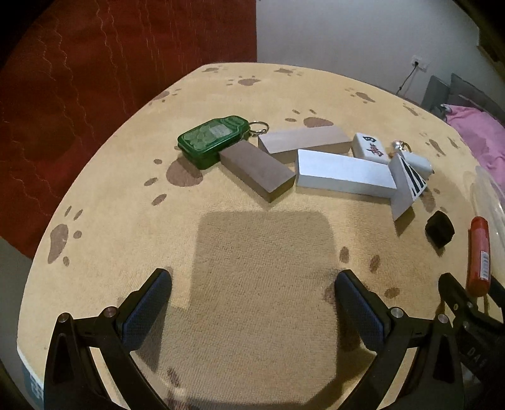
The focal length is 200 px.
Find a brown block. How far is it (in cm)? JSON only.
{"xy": [257, 172], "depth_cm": 14.0}
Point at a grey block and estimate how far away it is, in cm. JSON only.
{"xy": [305, 139], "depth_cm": 16.2}
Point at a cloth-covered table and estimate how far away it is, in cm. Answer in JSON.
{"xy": [252, 315], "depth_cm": 9.9}
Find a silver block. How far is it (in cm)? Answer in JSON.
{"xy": [344, 173], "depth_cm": 13.8}
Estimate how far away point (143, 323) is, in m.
0.069
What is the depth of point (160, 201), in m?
0.142
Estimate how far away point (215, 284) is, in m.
0.109
